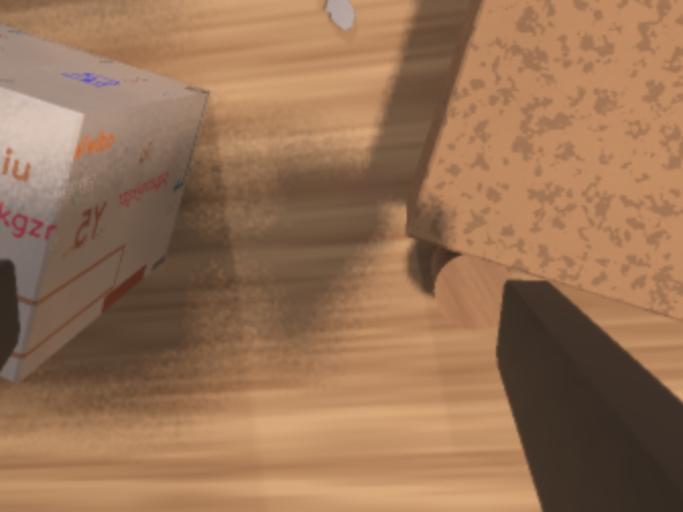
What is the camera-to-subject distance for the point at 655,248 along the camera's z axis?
17.5cm

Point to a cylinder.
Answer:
(468, 289)

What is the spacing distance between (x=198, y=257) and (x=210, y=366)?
0.118 ft

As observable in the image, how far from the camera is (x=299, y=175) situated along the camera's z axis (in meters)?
0.225

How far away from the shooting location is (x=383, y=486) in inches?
9.78

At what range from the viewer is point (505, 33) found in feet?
0.541

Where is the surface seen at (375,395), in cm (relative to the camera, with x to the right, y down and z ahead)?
(1.0, 4.2, 24.1)

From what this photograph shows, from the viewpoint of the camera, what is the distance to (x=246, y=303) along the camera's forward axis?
0.776 ft

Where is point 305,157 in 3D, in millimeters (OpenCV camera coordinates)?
(-11, -30, 223)

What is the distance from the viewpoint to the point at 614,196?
172 millimetres

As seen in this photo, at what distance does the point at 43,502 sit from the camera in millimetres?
262

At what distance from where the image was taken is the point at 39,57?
0.180m
